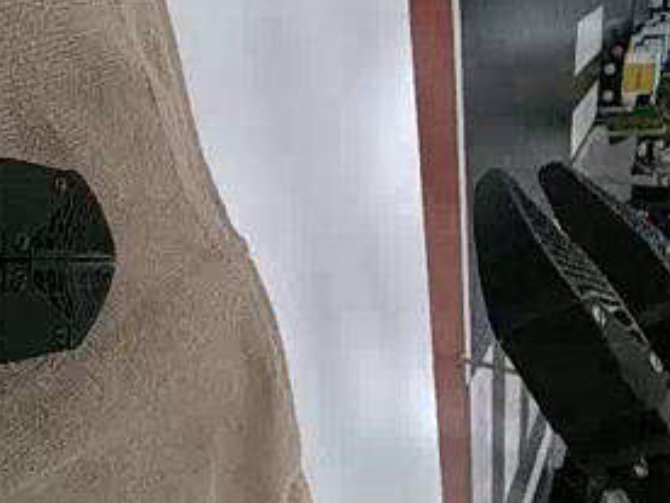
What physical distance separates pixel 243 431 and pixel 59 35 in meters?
0.198

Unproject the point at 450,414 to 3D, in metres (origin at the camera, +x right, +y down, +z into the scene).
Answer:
(0.756, 1.080, 3.540)

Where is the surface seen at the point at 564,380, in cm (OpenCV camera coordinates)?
(6.3, 3.6, 15.0)

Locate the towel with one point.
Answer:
(175, 419)

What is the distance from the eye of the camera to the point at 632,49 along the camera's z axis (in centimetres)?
781.8

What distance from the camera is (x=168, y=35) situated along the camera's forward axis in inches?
8.50

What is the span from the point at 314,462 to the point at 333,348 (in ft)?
0.281

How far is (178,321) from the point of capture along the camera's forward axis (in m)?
0.230

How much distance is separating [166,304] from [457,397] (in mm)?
3658

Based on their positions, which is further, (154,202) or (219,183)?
(219,183)

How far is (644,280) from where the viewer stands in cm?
20.5

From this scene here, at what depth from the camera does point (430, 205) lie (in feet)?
9.174

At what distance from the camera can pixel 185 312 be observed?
0.766 feet

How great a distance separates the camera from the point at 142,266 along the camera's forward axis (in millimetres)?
216

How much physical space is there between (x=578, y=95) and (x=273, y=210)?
6908mm

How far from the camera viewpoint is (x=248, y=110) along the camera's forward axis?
281 millimetres

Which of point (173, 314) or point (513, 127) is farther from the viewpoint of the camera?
point (513, 127)

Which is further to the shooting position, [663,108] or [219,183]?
[663,108]
